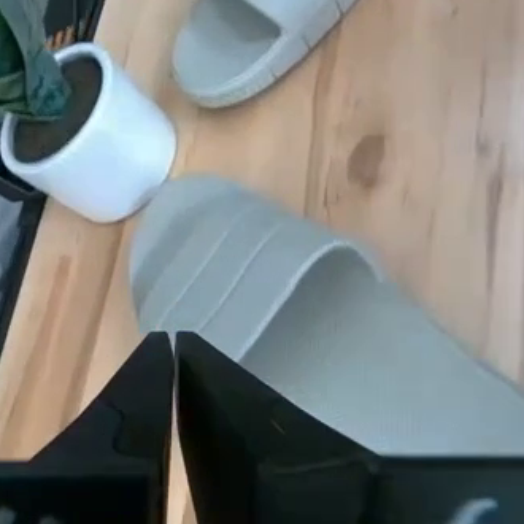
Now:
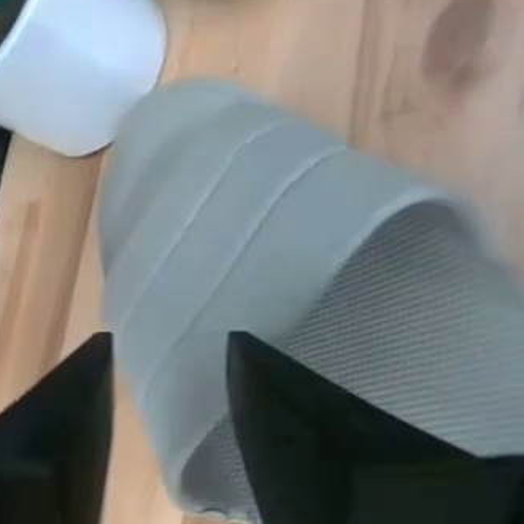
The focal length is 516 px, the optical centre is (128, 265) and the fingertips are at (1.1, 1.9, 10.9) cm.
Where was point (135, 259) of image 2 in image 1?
[161, 296]
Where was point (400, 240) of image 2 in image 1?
[328, 279]
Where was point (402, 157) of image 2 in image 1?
[335, 228]
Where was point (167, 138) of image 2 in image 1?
[188, 211]
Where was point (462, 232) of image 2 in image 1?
[368, 272]
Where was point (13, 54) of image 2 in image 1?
[78, 148]
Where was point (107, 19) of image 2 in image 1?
[140, 129]
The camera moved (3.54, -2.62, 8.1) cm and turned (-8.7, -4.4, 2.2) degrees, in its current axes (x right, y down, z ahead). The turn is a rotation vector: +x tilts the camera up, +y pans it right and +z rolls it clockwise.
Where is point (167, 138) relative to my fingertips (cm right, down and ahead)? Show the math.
Match in image 1: (188, 211)
Lens distortion: small
With the camera's turn undone = (188, 211) rotated by (8.7, 4.4, -2.2) degrees = (227, 126)
Parallax in x = 227 − 167 = 60 px
Pixels from centre = 227 − 128 = 99 px
Depth = (focal length × move right − pixels from centre × move ahead) ÷ parallax = (516 × 3.54 − 99 × 8.1) ÷ 60 = (1826.64 − 801.9) ÷ 60 = 1024.74 ÷ 60 = 17.1 cm
Right of the camera = (x − centre x) × depth ÷ focal length = (167 − 128) × 17.1 ÷ 516 = 1.3 cm
Down from the camera = (y − centre y) × depth ÷ focal length = (138 − 265) × 17.1 ÷ 516 = -4.2 cm
From the fingertips = (right, down, depth) − fingertips = (1.3, -4.2, 17.1) − (1.1, 1.9, 10.9) = (0.2, -6.1, 6.2) cm
Would closing now pinch that exact spot? no
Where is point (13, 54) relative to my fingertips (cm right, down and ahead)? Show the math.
Match in image 1: (78, 148)
Lens distortion: small
With the camera's turn undone = (78, 148) rotated by (8.7, 4.4, -2.2) degrees = (110, 64)
Parallax in x = 110 − 13 = 97 px
Pixels from centre = 110 − 128 = -18 px
Depth = (focal length × move right − pixels from centre × move ahead) ÷ parallax = (516 × 3.54 − (-18) × 8.1) ÷ 97 = (1826.64 − (-145.8)) ÷ 97 = 1972.44 ÷ 97 = 20.3 cm
Right of the camera = (x − centre x) × depth ÷ focal length = (13 − 128) × 20.3 ÷ 516 = -4.5 cm
Down from the camera = (y − centre y) × depth ÷ focal length = (54 − 265) × 20.3 ÷ 516 = -8.3 cm
From the fingertips = (right, down, depth) − fingertips = (-4.5, -8.3, 20.3) − (1.1, 1.9, 10.9) = (-5.6, -10.2, 9.4) cm
Would closing now pinch that exact spot? no
